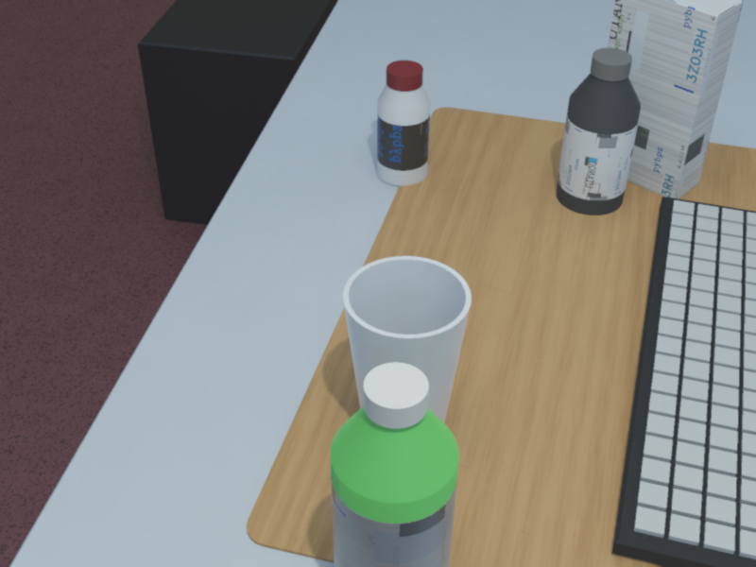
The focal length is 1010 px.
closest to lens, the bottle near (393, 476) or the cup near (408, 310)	The bottle.
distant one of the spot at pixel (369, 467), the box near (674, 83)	The box near (674, 83).
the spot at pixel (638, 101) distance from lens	787 mm.
